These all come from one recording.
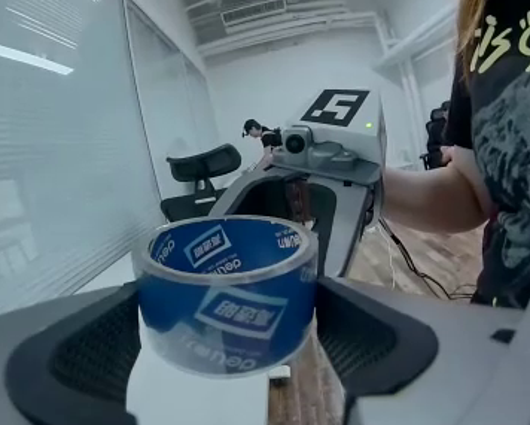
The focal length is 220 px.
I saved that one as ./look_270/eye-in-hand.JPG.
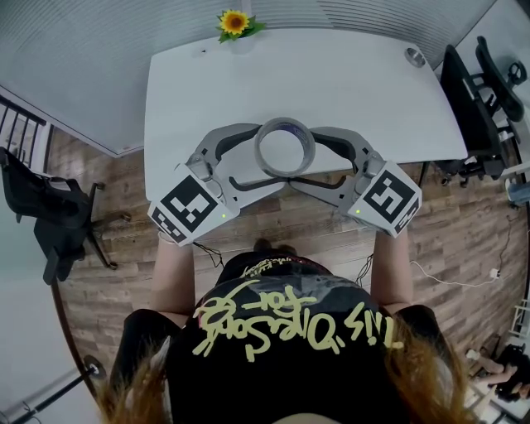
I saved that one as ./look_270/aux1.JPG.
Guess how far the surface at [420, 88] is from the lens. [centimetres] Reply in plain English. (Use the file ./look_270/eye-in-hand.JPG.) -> In camera coordinates, the surface at [420, 88] has a depth of 263.5cm.
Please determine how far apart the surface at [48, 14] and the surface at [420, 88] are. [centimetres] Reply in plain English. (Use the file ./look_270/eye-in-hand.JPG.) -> From the surface at [48, 14] to the surface at [420, 88] it is 392.6cm.
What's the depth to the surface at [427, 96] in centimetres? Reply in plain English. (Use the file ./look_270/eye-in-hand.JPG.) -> The surface at [427, 96] is at a depth of 255.8cm.
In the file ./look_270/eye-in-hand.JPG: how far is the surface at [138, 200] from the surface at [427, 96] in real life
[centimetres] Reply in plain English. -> In the real scene, the surface at [427, 96] and the surface at [138, 200] are separated by 361.8cm, point to point.
